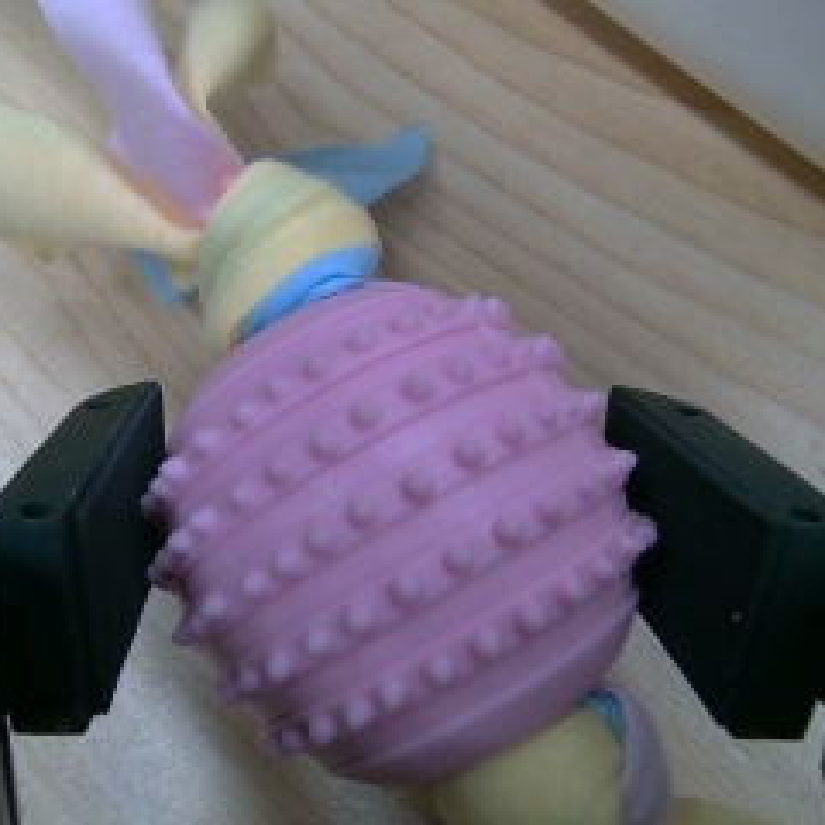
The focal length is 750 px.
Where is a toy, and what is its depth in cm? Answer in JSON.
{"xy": [386, 503], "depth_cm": 6.5}
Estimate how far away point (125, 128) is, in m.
0.099
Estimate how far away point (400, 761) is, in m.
0.067
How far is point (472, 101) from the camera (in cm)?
14.0
